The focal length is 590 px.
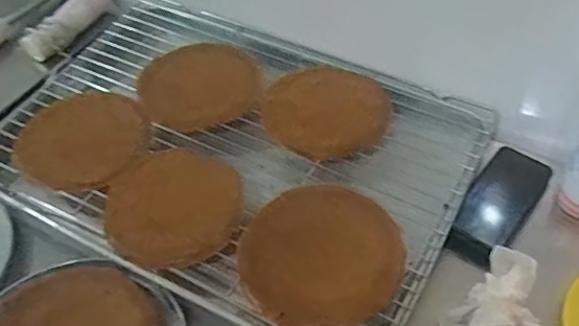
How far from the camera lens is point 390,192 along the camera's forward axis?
0.808 meters

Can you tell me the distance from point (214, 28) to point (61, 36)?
24.5 cm

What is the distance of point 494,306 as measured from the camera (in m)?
0.621

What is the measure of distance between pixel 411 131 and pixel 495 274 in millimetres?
246

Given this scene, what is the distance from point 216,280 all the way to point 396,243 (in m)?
0.211

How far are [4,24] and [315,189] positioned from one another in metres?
0.615

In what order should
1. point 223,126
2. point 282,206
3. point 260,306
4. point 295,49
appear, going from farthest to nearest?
point 295,49 > point 223,126 > point 282,206 > point 260,306

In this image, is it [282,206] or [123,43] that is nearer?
[282,206]

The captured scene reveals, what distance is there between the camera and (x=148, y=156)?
76.5cm

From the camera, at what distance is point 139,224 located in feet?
2.341

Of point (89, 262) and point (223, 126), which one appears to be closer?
point (89, 262)

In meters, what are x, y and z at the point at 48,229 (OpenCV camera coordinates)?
(-0.290, 0.081, 0.736)

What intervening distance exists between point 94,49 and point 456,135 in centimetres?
53.2

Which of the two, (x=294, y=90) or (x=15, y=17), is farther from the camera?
(x=15, y=17)

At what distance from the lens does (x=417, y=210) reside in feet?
2.482

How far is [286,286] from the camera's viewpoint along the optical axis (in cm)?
63.6

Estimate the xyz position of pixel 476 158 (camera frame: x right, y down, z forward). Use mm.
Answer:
(242, -6, 744)

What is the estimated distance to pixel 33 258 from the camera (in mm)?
710

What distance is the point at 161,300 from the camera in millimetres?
661

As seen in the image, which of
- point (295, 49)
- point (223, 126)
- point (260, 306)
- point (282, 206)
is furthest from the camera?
point (295, 49)

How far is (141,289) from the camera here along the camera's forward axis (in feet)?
2.198

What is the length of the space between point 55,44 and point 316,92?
0.446m

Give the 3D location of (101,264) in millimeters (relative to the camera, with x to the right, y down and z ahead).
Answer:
(-213, 117, 691)
